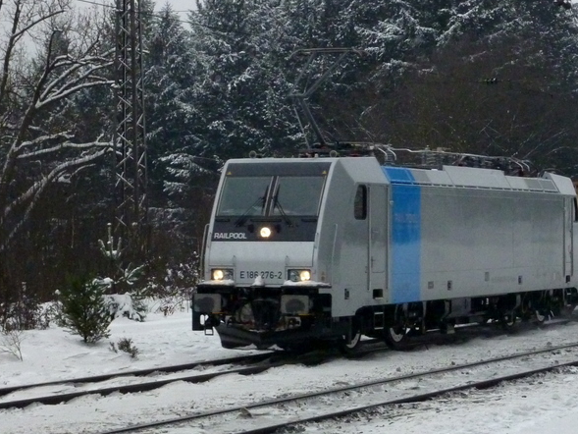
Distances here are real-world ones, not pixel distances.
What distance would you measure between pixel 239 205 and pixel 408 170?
9.81ft

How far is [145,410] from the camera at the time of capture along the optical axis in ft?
40.2

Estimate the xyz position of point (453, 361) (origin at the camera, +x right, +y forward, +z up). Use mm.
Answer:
(2495, 16361, -2194)

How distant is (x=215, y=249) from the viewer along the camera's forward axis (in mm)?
16717

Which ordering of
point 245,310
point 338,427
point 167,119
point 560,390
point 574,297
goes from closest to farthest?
point 338,427
point 560,390
point 245,310
point 574,297
point 167,119

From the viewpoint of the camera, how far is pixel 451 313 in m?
19.0

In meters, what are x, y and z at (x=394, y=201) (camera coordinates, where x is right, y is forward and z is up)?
(1.69, 17.29, 0.24)

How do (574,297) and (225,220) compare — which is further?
(574,297)

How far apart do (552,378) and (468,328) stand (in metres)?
7.10

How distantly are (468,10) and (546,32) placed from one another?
4.92m

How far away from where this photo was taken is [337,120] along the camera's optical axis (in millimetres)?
49676

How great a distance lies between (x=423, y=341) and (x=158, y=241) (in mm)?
8978

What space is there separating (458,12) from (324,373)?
116 ft

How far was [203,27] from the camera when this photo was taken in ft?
189

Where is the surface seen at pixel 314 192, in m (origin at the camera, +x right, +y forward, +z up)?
(0.38, 16.24, 0.36)

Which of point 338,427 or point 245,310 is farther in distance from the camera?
point 245,310

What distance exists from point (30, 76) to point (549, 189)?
18495mm

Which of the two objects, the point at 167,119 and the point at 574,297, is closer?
the point at 574,297

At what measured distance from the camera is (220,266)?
16.6 m

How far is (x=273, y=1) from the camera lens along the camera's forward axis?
6568 cm

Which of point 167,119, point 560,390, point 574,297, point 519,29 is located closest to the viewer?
point 560,390

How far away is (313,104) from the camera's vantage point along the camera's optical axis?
53.0 meters

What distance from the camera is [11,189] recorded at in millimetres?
29970
